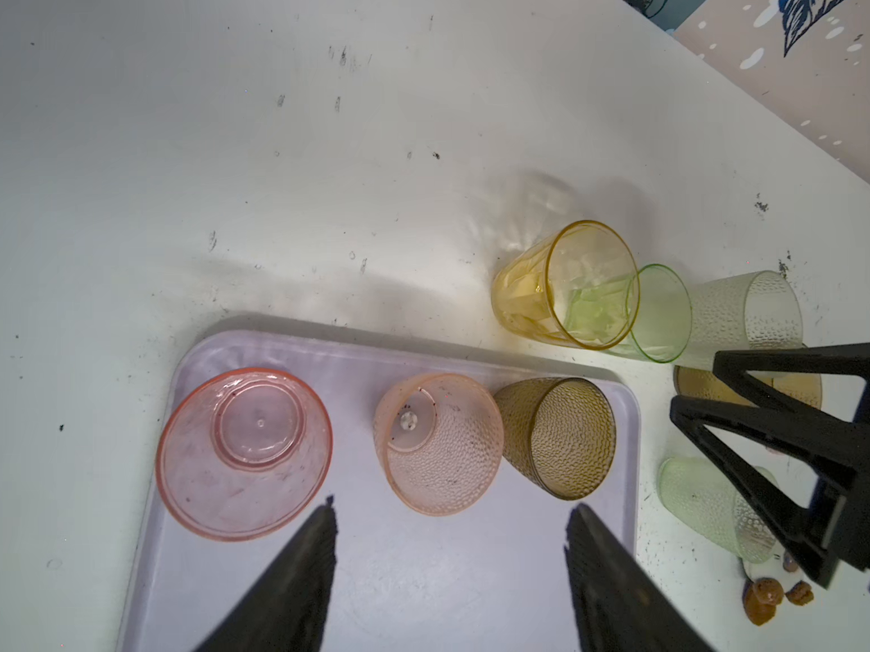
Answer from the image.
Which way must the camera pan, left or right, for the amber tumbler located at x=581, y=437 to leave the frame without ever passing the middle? left
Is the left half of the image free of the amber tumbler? yes
